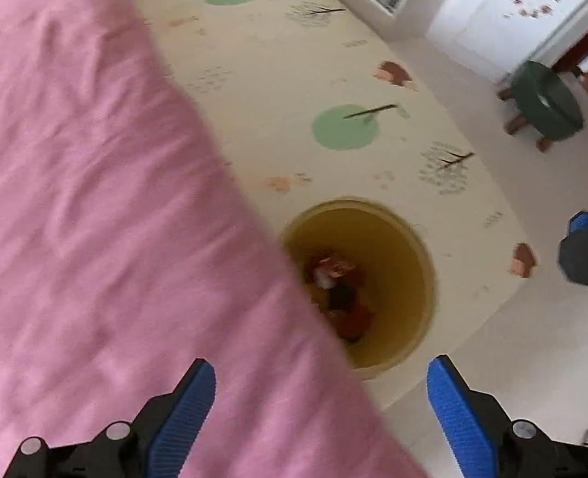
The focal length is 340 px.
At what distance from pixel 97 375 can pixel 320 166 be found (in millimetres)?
755

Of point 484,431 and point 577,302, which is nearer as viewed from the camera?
point 484,431

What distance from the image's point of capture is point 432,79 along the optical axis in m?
1.077

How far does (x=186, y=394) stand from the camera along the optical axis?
0.089 metres

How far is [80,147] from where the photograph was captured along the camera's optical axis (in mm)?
247

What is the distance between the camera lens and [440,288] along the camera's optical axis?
2.679ft

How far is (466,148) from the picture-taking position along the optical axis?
0.980m

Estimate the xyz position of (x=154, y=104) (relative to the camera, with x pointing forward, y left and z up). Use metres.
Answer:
(0.278, 0.130, 0.127)

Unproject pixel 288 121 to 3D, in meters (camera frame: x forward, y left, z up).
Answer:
(0.892, 0.019, 0.324)

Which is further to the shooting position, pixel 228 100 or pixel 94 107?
pixel 228 100

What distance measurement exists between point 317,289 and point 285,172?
31.3cm

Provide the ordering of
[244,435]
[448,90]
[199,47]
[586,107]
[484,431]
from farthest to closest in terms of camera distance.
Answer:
[586,107], [448,90], [199,47], [244,435], [484,431]

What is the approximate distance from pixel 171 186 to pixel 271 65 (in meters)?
0.860

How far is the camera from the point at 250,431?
0.657ft

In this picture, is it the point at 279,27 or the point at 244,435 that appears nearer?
the point at 244,435

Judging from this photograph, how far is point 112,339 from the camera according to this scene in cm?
20.5

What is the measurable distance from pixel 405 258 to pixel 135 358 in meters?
0.488

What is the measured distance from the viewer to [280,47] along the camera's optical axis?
985 millimetres

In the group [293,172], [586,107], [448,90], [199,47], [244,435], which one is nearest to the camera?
[244,435]

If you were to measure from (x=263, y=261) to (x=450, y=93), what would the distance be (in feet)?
3.795

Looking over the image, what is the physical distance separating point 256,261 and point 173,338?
0.272 feet

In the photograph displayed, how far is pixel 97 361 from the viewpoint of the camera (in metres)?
0.198

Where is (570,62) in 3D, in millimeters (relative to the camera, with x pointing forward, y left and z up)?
(1341, -1648, 1174)
